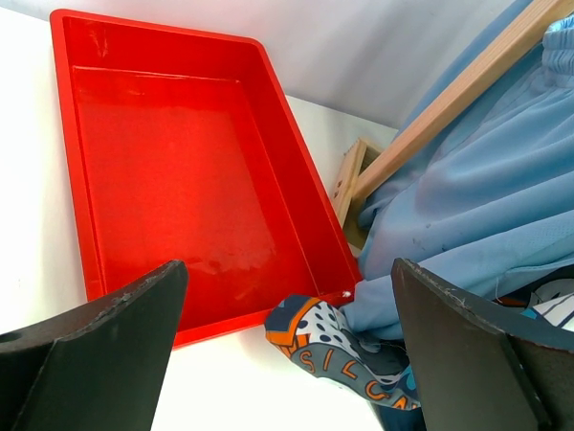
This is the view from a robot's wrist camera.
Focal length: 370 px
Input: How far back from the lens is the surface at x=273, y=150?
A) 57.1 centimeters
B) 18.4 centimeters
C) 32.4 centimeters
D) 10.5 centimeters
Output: A
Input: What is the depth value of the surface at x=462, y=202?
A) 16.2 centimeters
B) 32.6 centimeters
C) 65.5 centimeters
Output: B
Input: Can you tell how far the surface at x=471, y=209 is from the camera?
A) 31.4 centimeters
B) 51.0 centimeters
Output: A
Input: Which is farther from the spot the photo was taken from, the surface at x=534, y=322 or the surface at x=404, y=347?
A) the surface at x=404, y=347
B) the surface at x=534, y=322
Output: A
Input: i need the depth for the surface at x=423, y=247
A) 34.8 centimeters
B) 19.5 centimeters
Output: A
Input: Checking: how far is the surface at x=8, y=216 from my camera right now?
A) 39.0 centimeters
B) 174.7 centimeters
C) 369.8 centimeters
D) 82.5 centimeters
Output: A
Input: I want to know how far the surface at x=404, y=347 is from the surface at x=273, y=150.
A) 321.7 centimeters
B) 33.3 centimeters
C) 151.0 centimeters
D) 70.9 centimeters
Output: B
